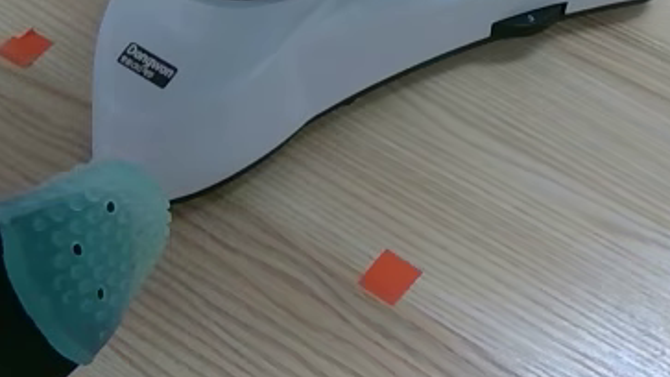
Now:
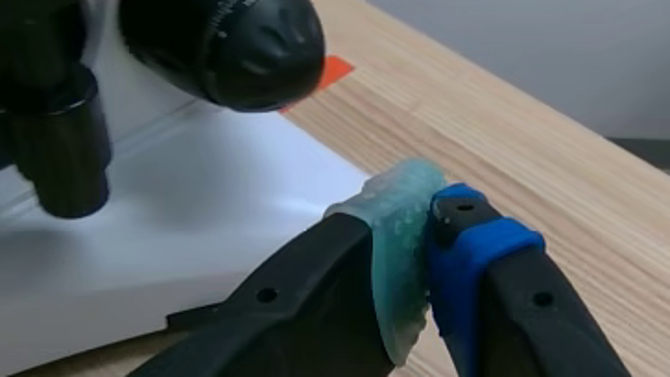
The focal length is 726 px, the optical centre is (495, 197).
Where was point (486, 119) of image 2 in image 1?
out of view
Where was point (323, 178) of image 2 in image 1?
out of view
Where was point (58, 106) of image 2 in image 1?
out of view
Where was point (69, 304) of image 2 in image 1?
[441, 8]
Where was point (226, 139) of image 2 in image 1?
out of view
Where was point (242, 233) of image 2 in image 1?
out of view
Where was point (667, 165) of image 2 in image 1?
out of view
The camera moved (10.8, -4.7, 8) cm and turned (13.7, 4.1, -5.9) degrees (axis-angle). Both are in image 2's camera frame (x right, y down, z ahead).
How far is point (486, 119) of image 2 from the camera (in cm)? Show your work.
Match in image 1: out of view, so can't triangulate
Depth ≈ 45.1 cm
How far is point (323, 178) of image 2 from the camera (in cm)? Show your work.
Match in image 1: out of view, so can't triangulate
Depth ≈ 31.3 cm
